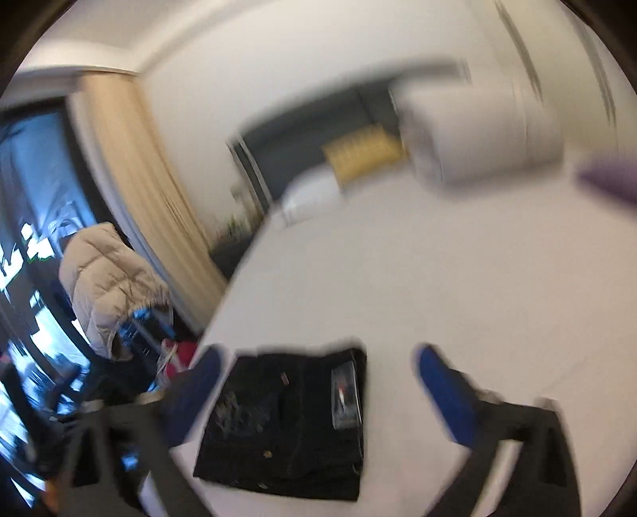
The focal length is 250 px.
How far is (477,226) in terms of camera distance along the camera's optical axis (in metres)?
0.462

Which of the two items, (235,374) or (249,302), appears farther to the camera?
(249,302)

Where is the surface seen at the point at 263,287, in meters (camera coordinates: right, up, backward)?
(-0.156, -0.038, -0.681)

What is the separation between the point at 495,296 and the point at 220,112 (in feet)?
6.463

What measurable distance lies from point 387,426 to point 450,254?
0.346m

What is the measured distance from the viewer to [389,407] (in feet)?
0.837

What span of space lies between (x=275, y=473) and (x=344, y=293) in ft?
1.168

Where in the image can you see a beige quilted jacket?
[108,286]

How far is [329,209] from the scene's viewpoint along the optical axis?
3.298 ft

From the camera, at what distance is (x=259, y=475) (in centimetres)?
20.8

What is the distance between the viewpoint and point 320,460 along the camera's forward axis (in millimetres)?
206

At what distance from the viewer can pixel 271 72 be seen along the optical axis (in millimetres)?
1283

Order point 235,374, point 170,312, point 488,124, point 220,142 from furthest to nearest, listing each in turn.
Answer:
point 220,142 → point 170,312 → point 488,124 → point 235,374

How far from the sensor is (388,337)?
34.9 centimetres

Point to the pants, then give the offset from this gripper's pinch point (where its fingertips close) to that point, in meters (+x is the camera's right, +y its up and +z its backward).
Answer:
[287, 422], offset (-0.040, -0.151, -0.137)

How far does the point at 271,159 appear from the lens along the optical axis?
1.552 m

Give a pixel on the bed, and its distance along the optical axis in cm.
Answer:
[438,278], 39.7 cm

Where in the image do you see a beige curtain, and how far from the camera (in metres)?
(135, 167), 1.176 metres

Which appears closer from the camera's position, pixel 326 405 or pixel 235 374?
pixel 326 405

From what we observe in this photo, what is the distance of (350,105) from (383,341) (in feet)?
5.255

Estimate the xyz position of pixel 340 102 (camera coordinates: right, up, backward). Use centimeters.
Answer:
(15.2, 116.1, -133.9)
